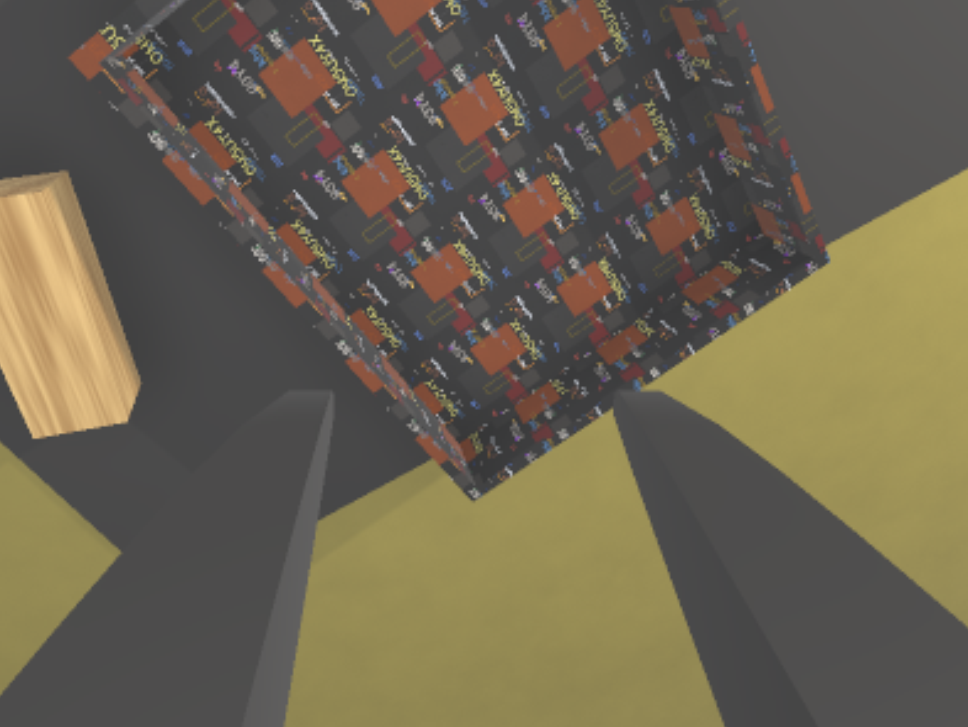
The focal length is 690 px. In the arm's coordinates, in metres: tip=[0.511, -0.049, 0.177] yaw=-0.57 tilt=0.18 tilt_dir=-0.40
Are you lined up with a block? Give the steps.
Block: pixel (40, 299)
Going straight down, the gripper lands at: (358, 159)
Error right in the picture ≈ -0.145 m
Error up in the picture ≈ -0.049 m
Picture right, in the arm's axes = (cos(yaw), sin(yaw)) = (cos(-0.57), sin(-0.57)) = (0.842, -0.540)
Picture up, in the arm's axes = (-sin(yaw), cos(yaw)) = (0.540, 0.842)
Move = error right × picture right + error up × picture up = -0.145 × (0.842, -0.540) + (-0.049) × (0.540, 0.842) = (-0.149, 0.037) m
New position = tip + move = (0.511, -0.049) + (-0.149, 0.037) = (0.362, -0.012) m
Length of the move = √((-0.149)² + 0.037²) = 0.154 m
Lined up (within 0.02 m)? 0.154 ≥ 0.02, so no
